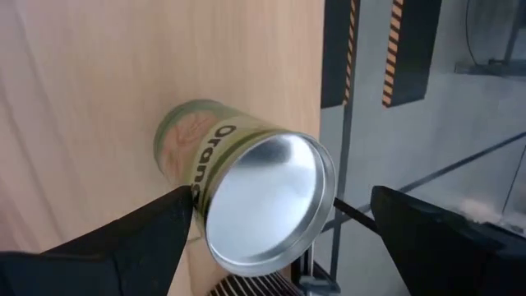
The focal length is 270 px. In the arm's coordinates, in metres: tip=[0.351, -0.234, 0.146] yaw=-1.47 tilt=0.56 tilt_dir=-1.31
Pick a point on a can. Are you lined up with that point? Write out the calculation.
Can: pixel (255, 167)
Where the gripper would land: (266, 182)
Gap right in the picture ≈ -0.005 m
Gap up in the picture ≈ 0.009 m
Picture right, in the arm's axes = (cos(yaw), sin(yaw)) = (cos(-1.47), sin(-1.47)) = (0.101, -0.995)
Picture up, in the arm's axes = (-sin(yaw), cos(yaw)) = (0.995, 0.101)
Move = gap right · picture right + gap up · picture up = -0.005 · (0.101, -0.995) + 0.009 · (0.995, 0.101) = (0.008, 0.006) m
Goal = tip + move = (0.351, -0.234) + (0.008, 0.006) = (0.359, -0.228) m
Distance to move = √(0.008² + 0.006²) = 0.010 m
Lined up (within 0.02 m)? 0.010 < 0.02, so yes
